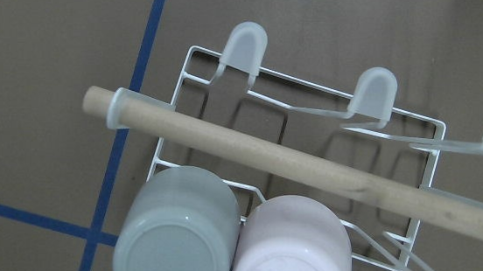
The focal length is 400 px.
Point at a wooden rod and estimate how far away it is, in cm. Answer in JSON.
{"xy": [451, 214], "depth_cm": 17.9}
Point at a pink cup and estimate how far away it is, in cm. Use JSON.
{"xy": [292, 264], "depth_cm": 19.4}
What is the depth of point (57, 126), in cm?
35.9
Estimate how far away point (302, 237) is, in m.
0.20
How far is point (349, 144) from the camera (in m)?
0.35
